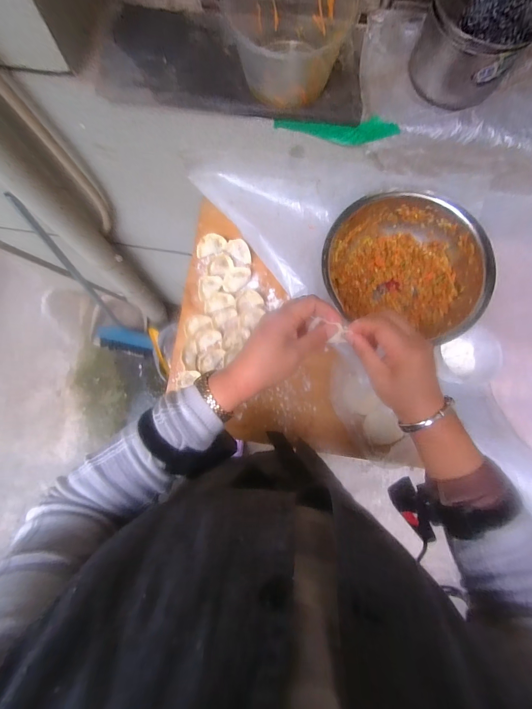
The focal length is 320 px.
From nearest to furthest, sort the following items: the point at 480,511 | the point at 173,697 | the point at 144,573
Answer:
the point at 173,697 < the point at 144,573 < the point at 480,511

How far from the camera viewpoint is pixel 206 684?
0.507ft

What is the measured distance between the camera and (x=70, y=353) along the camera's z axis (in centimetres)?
144.6

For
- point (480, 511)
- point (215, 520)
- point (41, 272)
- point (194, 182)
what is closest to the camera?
point (215, 520)

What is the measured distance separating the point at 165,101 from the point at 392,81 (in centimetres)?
33.8

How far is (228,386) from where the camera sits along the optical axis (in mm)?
331

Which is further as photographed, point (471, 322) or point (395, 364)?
point (471, 322)

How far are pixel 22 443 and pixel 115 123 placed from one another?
141.1 centimetres

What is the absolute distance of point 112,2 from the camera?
0.487m

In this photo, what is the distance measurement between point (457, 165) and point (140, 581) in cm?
67.6

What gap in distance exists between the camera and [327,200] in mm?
610

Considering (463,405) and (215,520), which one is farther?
(463,405)

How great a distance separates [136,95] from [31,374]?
137.6cm

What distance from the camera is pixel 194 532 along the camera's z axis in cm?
25.4

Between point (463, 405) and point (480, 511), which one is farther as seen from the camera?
point (463, 405)

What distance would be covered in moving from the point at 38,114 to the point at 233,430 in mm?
629

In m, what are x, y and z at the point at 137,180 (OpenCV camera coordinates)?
(-0.281, -0.380, 0.698)

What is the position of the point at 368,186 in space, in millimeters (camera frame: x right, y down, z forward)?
(187, -304, 582)

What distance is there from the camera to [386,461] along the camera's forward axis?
1.814 ft

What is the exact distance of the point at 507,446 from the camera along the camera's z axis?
0.505 metres

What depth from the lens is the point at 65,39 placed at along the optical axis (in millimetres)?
440

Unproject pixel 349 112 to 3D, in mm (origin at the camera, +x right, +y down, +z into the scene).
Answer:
(122, -353, 467)

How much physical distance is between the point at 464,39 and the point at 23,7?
1.778 ft
